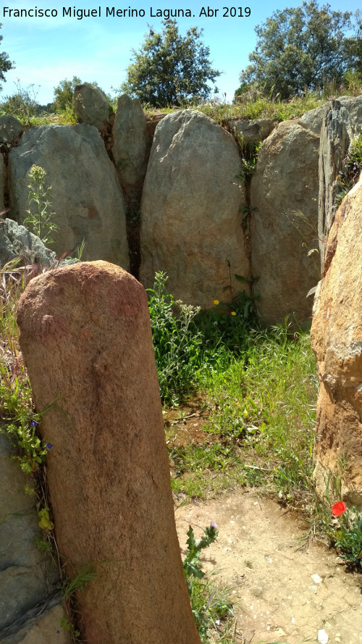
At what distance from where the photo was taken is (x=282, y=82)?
17.5 metres

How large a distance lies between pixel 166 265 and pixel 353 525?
4202 mm

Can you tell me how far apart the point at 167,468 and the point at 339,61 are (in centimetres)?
1929

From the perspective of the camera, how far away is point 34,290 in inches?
71.2

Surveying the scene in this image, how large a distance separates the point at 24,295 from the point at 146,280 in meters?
5.20

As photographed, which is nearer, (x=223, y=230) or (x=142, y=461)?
(x=142, y=461)

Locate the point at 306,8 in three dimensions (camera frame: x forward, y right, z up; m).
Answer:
(19.14, 4.25, 10.60)

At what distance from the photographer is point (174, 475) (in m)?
4.27

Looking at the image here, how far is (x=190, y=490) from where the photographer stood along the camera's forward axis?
399 cm

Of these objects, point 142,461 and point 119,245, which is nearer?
point 142,461

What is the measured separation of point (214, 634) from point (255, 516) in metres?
1.06

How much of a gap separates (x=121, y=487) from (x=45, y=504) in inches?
11.4

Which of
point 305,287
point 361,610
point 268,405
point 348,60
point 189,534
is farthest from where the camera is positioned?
point 348,60

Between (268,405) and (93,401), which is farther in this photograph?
(268,405)

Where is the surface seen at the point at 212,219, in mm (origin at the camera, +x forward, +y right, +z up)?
(6562, 365, 1183)

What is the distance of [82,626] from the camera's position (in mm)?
1843

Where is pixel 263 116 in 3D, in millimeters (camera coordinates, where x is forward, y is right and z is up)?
(6789, 994, 2465)

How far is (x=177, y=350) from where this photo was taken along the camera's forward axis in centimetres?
542

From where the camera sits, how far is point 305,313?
20.9 ft

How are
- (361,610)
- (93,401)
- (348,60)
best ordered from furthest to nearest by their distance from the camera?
1. (348,60)
2. (361,610)
3. (93,401)

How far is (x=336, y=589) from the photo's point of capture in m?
3.09

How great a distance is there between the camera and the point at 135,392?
183 cm

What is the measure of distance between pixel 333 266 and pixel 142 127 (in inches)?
173
